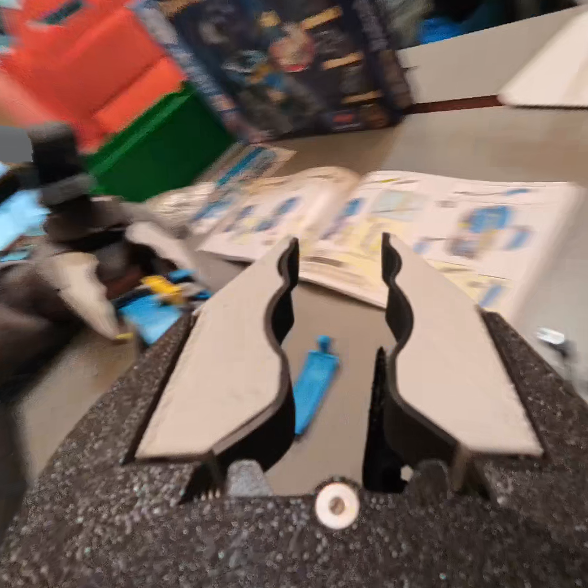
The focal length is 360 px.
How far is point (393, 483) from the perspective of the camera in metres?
0.178

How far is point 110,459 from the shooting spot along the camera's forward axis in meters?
0.068

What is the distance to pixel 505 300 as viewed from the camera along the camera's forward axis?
195 millimetres

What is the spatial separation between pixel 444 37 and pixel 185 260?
6.127 feet

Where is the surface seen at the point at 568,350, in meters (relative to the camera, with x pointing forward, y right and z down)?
(0.159, 0.133, 0.027)

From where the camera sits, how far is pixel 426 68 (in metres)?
0.437

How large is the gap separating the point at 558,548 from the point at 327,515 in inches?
1.20

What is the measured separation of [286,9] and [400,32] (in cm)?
183.5

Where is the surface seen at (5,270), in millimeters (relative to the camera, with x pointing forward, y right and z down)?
(475, -331, -31)

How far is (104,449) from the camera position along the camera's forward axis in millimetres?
70

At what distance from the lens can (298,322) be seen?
0.285 meters

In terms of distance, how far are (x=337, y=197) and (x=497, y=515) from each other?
1.056 feet

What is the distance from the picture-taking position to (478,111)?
0.322m

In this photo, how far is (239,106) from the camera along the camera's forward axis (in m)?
0.529

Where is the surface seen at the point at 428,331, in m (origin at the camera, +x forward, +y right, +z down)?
(0.084, 0.033, 0.009)

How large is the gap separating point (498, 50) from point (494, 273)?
327 mm

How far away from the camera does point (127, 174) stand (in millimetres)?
566
